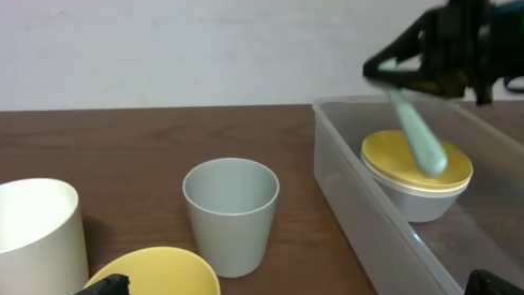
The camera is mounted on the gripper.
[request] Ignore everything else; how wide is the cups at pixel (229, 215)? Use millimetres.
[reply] 69 millimetres.
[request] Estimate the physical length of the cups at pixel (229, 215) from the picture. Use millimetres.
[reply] 103 millimetres.
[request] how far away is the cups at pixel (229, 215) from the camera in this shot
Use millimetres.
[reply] 252 millimetres.
